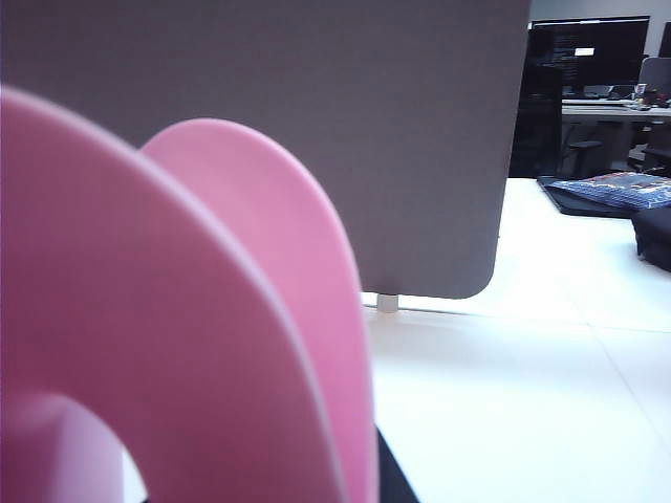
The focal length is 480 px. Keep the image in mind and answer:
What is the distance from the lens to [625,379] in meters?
0.396

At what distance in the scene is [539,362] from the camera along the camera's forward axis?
418 mm

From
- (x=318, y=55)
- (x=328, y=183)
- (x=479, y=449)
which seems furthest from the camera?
(x=328, y=183)

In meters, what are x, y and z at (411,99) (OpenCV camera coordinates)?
(0.061, -0.132, 0.416)

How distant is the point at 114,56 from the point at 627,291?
59.7 centimetres

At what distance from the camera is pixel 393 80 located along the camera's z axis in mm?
413

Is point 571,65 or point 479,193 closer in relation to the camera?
point 479,193

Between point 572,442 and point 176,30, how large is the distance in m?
0.456

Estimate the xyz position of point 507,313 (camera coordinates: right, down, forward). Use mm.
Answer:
(175, 67, 502)

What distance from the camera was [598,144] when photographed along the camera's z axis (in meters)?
2.481

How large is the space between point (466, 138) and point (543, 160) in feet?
7.539

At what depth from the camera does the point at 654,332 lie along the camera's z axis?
18.48 inches

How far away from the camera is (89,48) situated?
0.442 m

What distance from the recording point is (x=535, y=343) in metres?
0.448

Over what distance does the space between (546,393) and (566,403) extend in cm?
1.6

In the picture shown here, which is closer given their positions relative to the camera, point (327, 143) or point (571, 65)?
point (327, 143)

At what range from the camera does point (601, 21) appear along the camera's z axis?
3150 mm

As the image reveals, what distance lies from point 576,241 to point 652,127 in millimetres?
2961

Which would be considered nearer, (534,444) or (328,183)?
(534,444)

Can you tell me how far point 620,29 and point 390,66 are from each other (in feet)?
11.421

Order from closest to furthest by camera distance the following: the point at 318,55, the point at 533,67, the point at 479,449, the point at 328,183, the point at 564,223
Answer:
the point at 479,449 → the point at 318,55 → the point at 328,183 → the point at 564,223 → the point at 533,67

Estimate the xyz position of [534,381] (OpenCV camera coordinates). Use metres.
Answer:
(0.158, 0.108, 0.392)

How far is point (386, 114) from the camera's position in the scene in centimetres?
42.4
